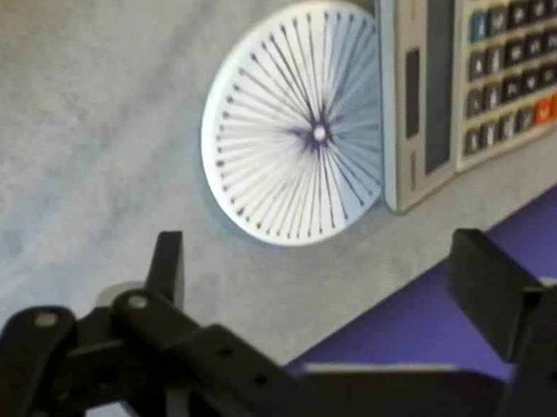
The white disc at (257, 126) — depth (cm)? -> The camera is 20.9 centimetres from the white disc at (257, 126).
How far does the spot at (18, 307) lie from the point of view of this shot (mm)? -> Around 191 millimetres.
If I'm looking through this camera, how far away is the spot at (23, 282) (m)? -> 0.188 metres or so.
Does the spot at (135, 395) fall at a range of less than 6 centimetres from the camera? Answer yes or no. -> No
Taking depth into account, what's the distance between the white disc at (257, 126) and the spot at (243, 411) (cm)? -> About 14.4 centimetres, straight-line.
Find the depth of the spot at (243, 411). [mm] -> That's 80 millimetres.
